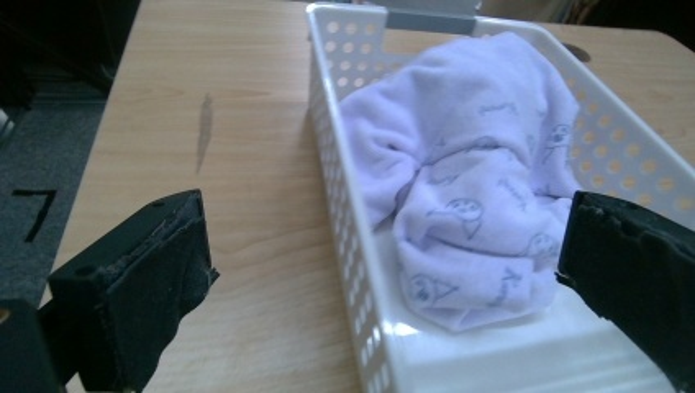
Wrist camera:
Is the cloth seen at [467, 189] in excess of 300 millimetres from the lens? Reply YES or NO. NO
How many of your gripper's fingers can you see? I can see two gripper fingers.
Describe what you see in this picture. A crumpled light purple cloth with small printed drawings lies in a white plastic basket on a wooden table, with my dark gripper fingers on either side.
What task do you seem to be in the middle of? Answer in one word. Tidying
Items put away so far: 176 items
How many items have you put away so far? 176 items so far
